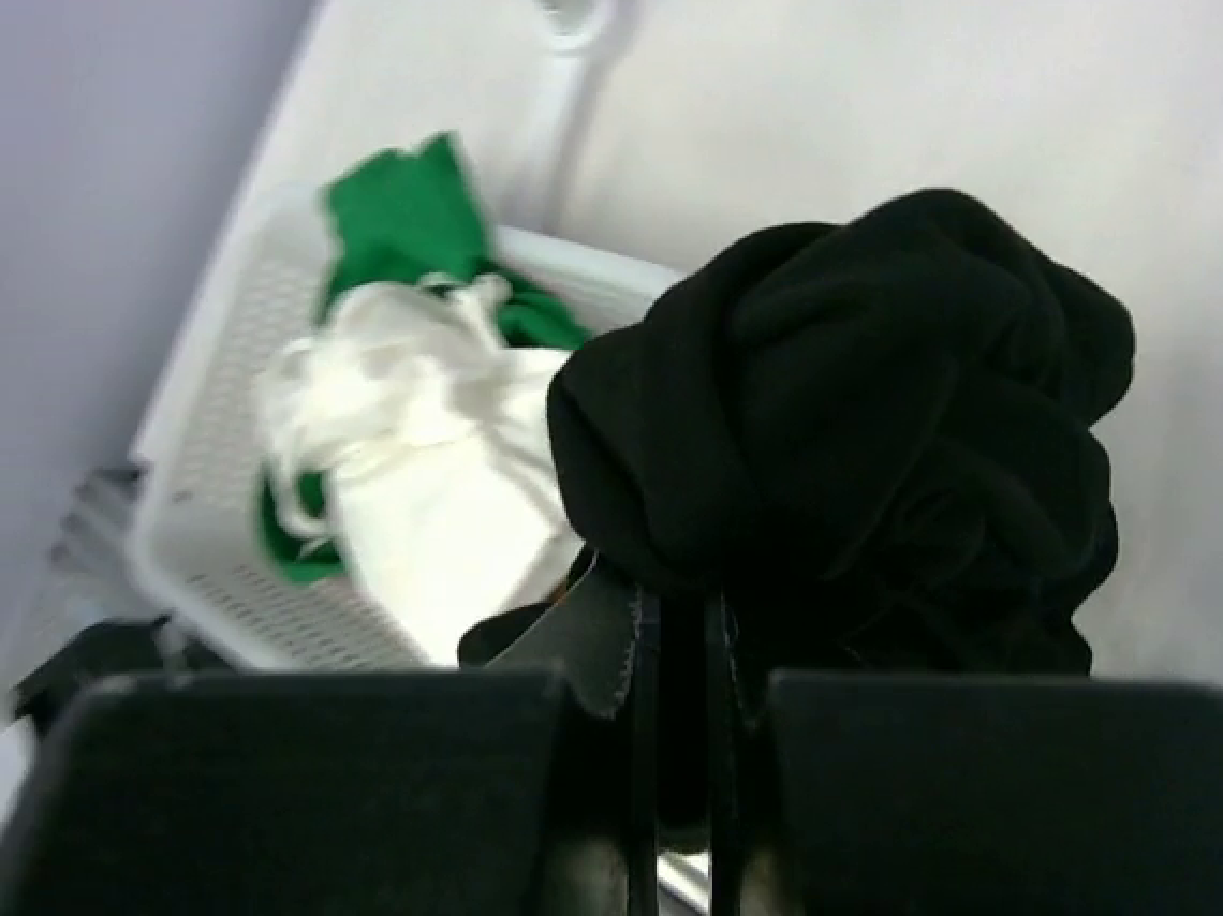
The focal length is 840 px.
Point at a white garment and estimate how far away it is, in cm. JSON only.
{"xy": [402, 402], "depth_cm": 39.8}
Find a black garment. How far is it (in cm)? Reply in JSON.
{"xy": [837, 434], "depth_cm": 12.6}
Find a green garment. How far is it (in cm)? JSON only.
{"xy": [408, 219], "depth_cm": 43.0}
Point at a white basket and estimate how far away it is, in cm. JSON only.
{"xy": [198, 560], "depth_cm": 52.5}
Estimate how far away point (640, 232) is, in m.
0.52
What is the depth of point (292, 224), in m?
0.53
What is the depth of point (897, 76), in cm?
46.9
